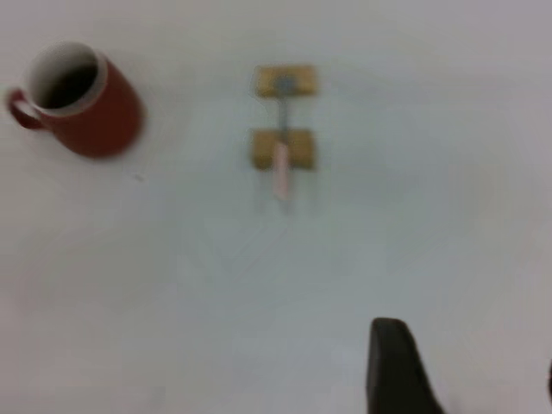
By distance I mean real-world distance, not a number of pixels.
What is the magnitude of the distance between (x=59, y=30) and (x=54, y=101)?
6.35 inches

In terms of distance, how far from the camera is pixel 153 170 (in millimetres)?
552

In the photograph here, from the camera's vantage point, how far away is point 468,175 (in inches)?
20.03

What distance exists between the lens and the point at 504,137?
0.521 meters

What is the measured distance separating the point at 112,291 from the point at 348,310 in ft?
0.733

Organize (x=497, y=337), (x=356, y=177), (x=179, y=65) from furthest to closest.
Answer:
(x=179, y=65), (x=356, y=177), (x=497, y=337)

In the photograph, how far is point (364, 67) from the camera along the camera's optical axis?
1.879 feet

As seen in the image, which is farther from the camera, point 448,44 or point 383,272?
point 448,44

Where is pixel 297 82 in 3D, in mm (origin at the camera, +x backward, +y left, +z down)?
(-564, -28, -139)

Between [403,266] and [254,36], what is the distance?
1.033ft

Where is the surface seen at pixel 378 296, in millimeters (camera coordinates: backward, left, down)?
(-472, -96, 76)

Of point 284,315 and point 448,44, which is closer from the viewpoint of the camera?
point 284,315

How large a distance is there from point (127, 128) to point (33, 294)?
18.8cm

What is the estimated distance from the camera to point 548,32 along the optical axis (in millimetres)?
565

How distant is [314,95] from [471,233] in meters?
0.215

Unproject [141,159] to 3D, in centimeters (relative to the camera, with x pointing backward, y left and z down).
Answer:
(-55.9, 13.8, -5.6)

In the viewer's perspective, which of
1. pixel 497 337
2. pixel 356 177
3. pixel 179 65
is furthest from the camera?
pixel 179 65

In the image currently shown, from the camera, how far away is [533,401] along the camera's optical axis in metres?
0.424

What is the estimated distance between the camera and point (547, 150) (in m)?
0.510

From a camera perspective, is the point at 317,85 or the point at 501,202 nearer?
the point at 501,202

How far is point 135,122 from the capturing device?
55.6cm

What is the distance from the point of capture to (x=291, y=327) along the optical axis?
0.470 metres

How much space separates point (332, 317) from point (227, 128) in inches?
9.03
